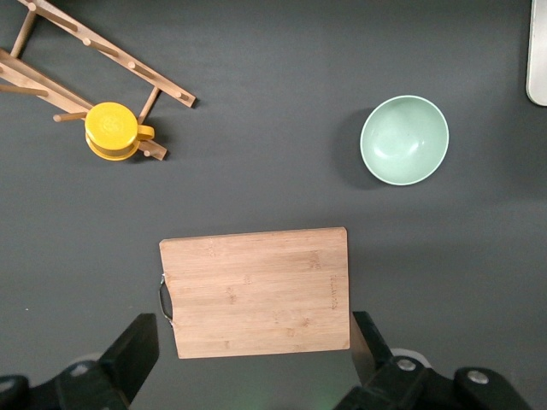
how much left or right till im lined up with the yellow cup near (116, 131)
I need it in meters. Left by 0.210 m.
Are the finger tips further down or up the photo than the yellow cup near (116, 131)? Down.
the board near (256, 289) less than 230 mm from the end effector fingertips No.
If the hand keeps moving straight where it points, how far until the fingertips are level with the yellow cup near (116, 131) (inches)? 11.9 in.
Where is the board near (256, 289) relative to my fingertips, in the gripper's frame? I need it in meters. Left by 0.025 m, down by 0.123 m, forward by 0.428 m.
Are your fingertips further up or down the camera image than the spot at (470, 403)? Up.
